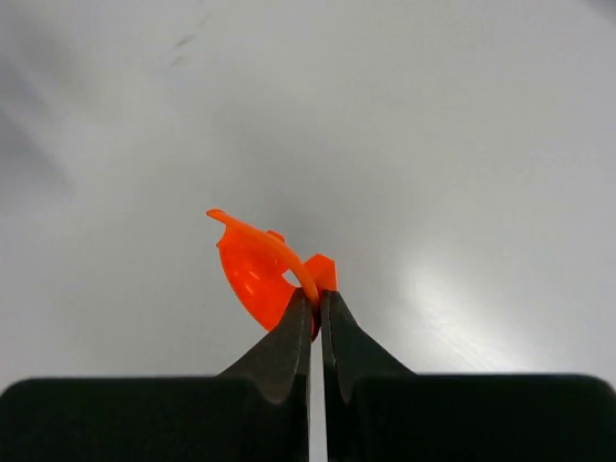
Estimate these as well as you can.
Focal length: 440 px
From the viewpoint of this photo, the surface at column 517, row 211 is 29.9 cm away.
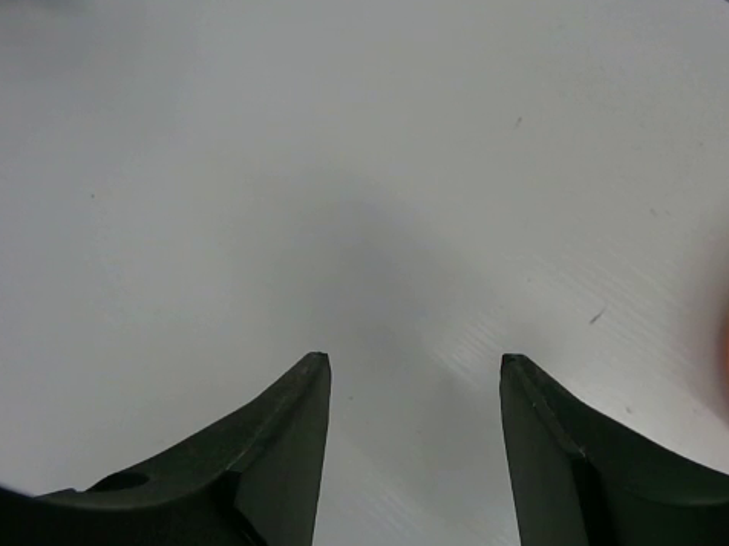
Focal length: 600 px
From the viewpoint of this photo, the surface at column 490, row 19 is 39.5 cm away.
